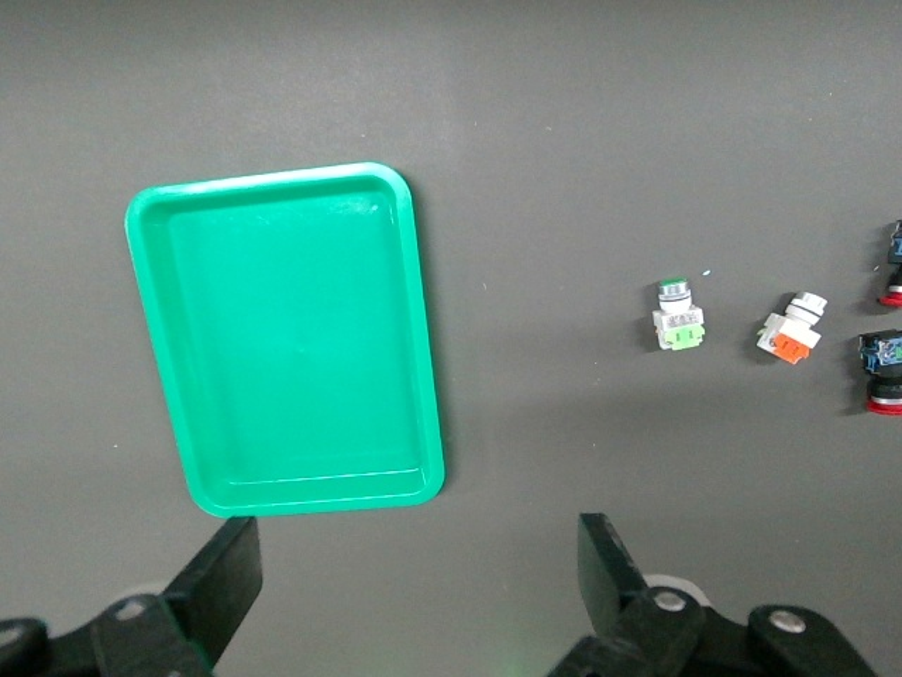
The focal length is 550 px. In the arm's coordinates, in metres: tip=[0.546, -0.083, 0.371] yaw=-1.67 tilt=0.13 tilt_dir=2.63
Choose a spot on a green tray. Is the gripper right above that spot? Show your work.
Green tray: pixel (289, 339)
Where the gripper would land: (464, 328)
Offset right in the image: about -0.173 m
Offset up in the image: about -0.009 m
Image right, in the arm's axes = (cos(yaw), sin(yaw)) = (cos(-1.67), sin(-1.67)) = (-0.099, -0.995)
Image up, in the arm's axes = (-sin(yaw), cos(yaw)) = (0.995, -0.099)
Move = offset right * image right + offset up * image up = -0.173 * (-0.099, -0.995) + (-0.009) * (0.995, -0.099) = (0.008, 0.173) m
Goal = tip + move = (0.546, -0.083) + (0.008, 0.173) = (0.554, 0.090) m
Length of the move = sqrt(0.008^2 + 0.173^2) = 0.173 m
Lined up (within 0.02 m)? 0.173 >= 0.02, so no
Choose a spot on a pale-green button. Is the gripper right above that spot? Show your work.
Pale-green button: pixel (678, 315)
Where the gripper would land: (464, 328)
Offset right in the image: about 0.195 m
Offset up in the image: about 0.014 m
Image right, in the arm's axes = (cos(yaw), sin(yaw)) = (cos(-1.67), sin(-1.67)) = (-0.099, -0.995)
Image up, in the arm's axes = (-sin(yaw), cos(yaw)) = (0.995, -0.099)
Move = offset right * image right + offset up * image up = 0.195 * (-0.099, -0.995) + 0.014 * (0.995, -0.099) = (-0.005, -0.195) m
Goal = tip + move = (0.546, -0.083) + (-0.005, -0.195) = (0.541, -0.278) m
Length of the move = sqrt((-0.005)^2 + (-0.195)^2) = 0.195 m
Lined up (within 0.02 m)? 0.195 >= 0.02, so no
